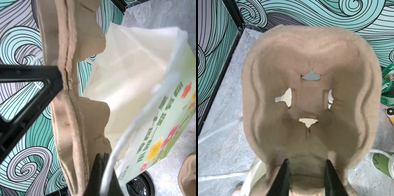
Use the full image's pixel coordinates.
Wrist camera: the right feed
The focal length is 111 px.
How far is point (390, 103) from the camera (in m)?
0.270
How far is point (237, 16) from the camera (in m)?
0.457
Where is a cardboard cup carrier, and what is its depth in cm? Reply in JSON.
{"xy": [308, 68], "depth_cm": 10.8}
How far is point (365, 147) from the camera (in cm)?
8.3
